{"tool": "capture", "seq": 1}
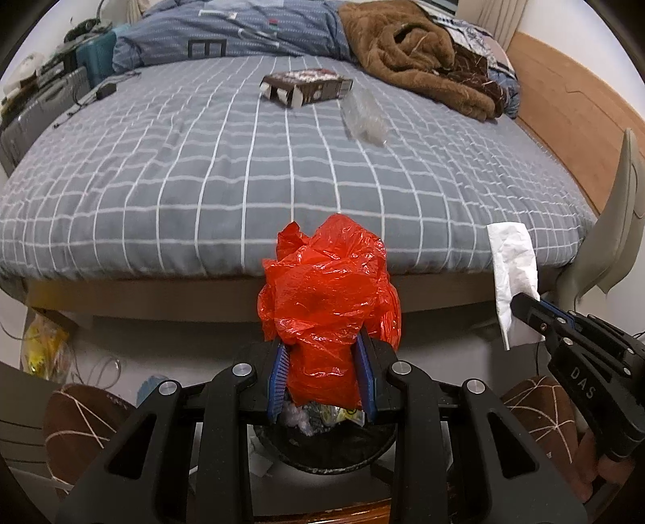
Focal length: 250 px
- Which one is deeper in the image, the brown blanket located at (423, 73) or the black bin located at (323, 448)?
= brown blanket
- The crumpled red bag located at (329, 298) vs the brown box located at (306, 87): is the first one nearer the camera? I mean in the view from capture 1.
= Yes.
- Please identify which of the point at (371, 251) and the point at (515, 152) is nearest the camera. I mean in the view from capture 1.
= point at (371, 251)
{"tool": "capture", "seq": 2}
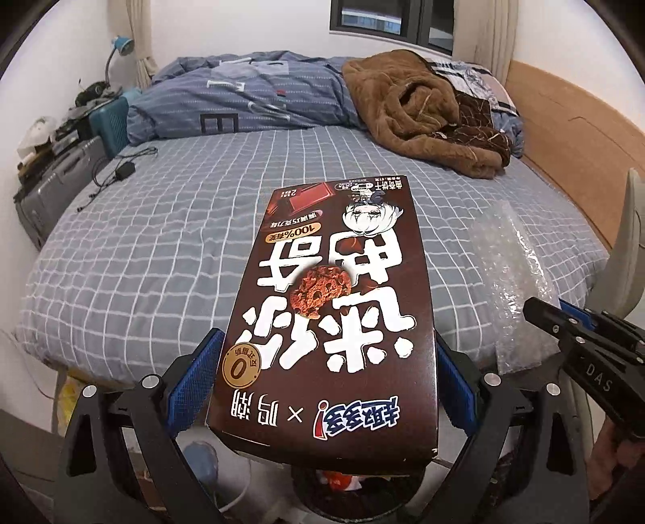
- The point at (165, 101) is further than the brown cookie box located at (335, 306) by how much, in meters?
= 0.509
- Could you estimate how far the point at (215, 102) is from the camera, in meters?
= 0.652
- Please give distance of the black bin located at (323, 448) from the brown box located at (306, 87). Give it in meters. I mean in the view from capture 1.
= 0.674
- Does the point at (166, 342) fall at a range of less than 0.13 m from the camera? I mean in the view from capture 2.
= No.
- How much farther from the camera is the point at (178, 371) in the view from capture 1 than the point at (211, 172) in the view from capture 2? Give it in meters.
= 0.109
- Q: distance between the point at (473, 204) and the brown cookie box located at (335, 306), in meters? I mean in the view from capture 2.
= 0.514
